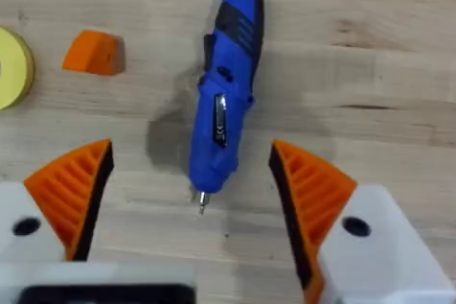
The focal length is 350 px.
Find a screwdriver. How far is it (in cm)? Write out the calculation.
Location: (227, 93)
Edges: (198, 90), (253, 99)
Apparent size = √((253 − 198)² + (99 − 90)²) = 56 px
Actual size ≈ 5.3 cm
Distance from the camera = focal length × actual size ÷ apparent size = 350 × 5.3 ÷ 56 = 33.1 cm
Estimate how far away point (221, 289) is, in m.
0.390
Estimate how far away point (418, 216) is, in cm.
37.3
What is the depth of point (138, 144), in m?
0.376
